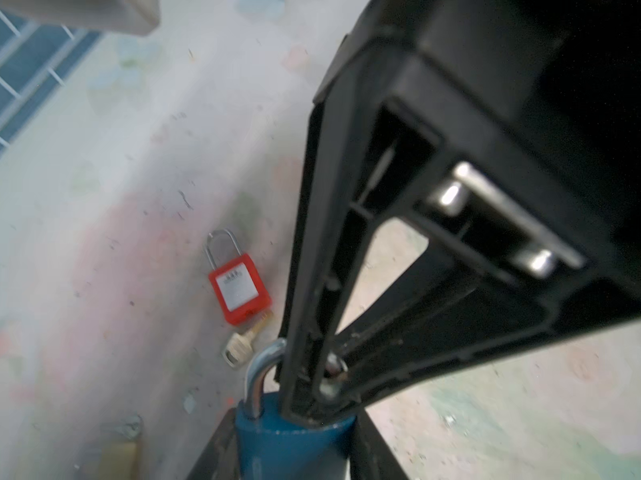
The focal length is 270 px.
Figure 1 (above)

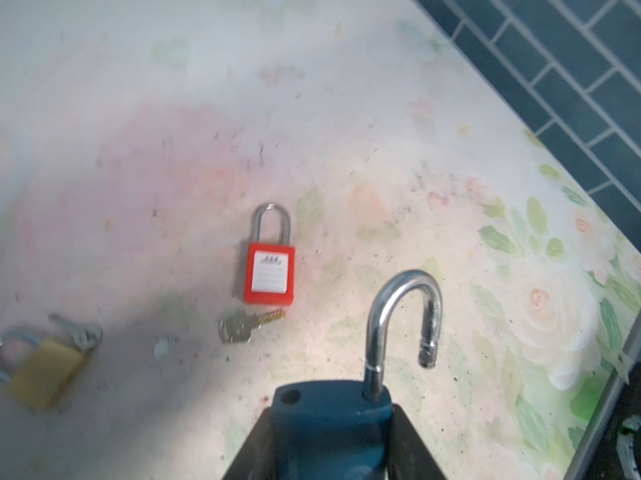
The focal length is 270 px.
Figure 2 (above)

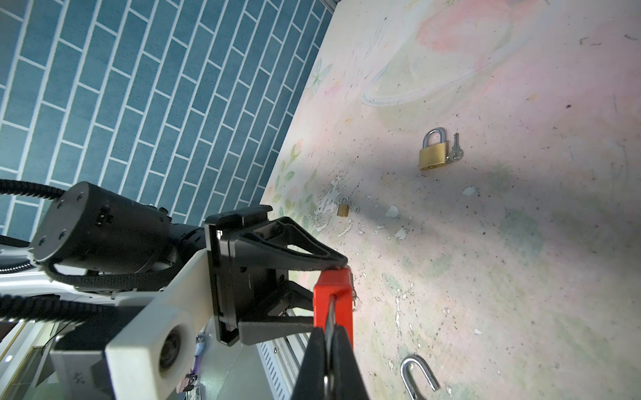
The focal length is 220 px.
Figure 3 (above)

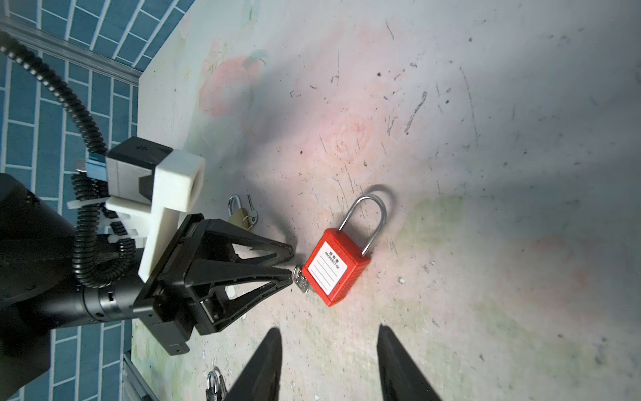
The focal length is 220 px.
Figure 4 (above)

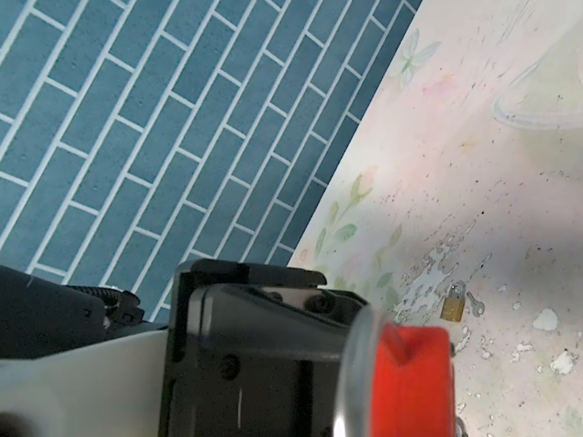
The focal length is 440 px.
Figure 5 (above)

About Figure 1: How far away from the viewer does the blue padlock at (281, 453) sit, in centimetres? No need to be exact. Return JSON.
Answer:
{"answer_cm": 7}
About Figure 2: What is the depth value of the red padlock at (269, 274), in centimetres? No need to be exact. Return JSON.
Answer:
{"answer_cm": 22}
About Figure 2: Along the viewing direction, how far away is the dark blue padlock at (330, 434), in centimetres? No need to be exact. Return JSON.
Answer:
{"answer_cm": 8}
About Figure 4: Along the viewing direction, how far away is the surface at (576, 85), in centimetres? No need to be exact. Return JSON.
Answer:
{"answer_cm": 11}
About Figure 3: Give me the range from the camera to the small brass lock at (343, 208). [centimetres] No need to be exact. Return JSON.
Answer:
{"answer_cm": 40}
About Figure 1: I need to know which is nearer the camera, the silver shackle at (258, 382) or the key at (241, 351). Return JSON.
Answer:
{"answer": "silver shackle"}
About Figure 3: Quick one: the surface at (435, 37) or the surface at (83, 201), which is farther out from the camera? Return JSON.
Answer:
{"answer": "surface at (435, 37)"}
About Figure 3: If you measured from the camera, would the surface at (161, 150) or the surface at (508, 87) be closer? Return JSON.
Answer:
{"answer": "surface at (508, 87)"}
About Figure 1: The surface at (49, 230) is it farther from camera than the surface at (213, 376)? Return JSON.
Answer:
{"answer": true}
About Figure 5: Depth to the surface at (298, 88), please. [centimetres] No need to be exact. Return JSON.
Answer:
{"answer_cm": 77}
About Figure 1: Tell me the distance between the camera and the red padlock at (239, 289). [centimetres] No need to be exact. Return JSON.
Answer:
{"answer_cm": 22}
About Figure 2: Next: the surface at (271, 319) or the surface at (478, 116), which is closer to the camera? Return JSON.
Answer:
{"answer": "surface at (271, 319)"}
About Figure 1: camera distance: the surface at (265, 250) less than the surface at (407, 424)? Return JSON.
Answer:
{"answer": false}
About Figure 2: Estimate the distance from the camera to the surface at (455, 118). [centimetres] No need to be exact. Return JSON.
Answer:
{"answer_cm": 38}
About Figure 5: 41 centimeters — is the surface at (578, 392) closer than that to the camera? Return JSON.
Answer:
{"answer": true}
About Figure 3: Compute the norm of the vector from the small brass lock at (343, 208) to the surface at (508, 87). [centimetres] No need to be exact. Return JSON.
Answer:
{"answer_cm": 26}
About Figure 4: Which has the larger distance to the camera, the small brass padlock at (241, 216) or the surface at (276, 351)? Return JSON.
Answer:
{"answer": "small brass padlock at (241, 216)"}
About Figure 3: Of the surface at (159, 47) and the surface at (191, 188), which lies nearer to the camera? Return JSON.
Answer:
{"answer": "surface at (159, 47)"}
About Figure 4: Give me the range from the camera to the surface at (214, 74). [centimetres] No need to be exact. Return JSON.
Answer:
{"answer_cm": 35}
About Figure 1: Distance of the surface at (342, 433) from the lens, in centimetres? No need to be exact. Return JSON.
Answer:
{"answer_cm": 8}
